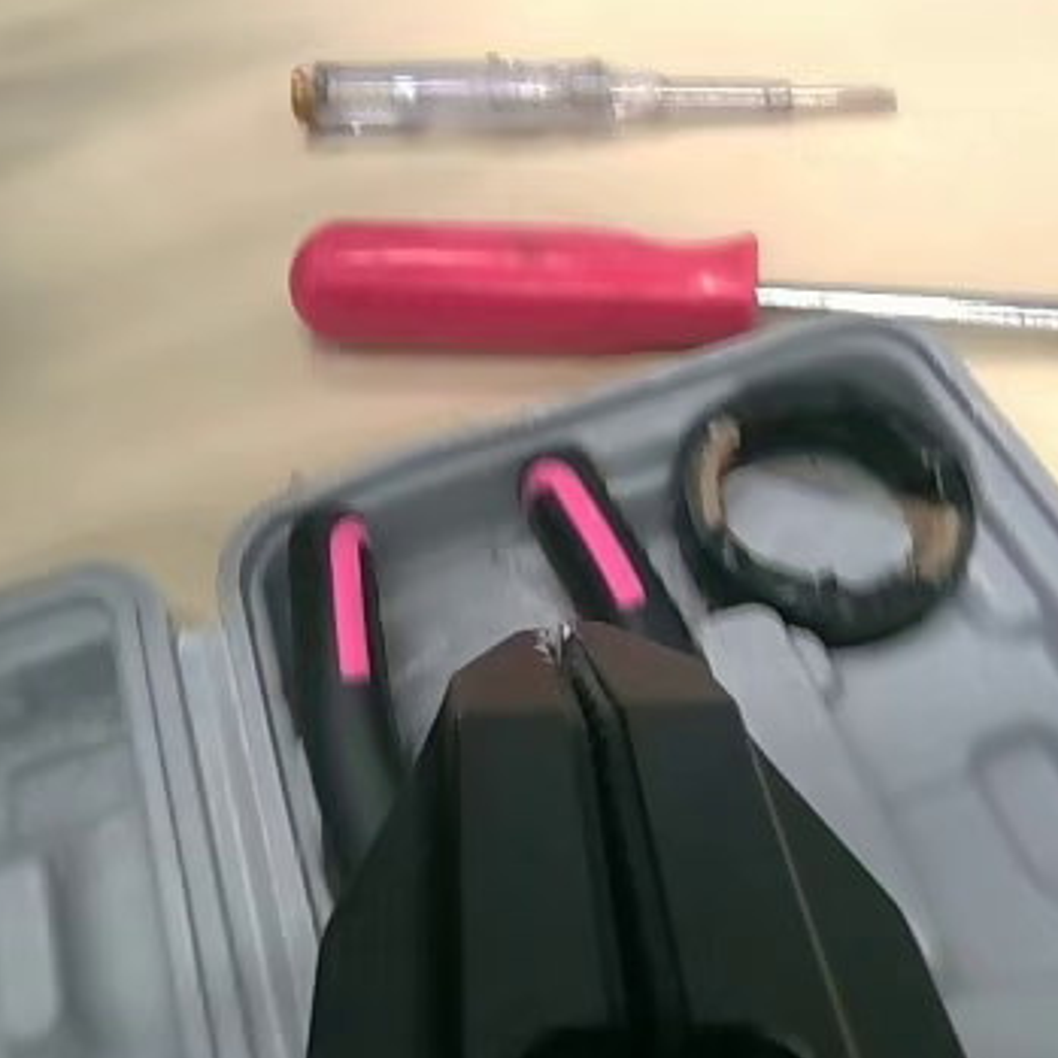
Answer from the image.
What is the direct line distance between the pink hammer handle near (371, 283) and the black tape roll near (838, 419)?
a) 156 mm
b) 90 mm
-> b
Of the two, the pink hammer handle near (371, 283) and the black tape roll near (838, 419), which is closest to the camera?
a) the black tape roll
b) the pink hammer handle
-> a
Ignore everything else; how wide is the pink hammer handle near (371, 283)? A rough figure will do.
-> 23 mm
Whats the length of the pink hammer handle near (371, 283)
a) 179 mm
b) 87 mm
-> b
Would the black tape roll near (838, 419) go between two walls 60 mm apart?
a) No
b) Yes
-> b
